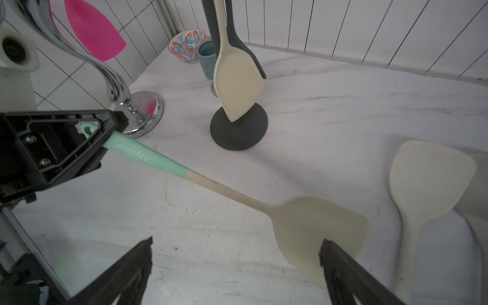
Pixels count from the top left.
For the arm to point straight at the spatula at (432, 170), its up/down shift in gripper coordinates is 5.3 cm down.
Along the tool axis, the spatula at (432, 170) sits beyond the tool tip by 16.3 cm.
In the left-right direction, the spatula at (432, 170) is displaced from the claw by 30.2 cm right.
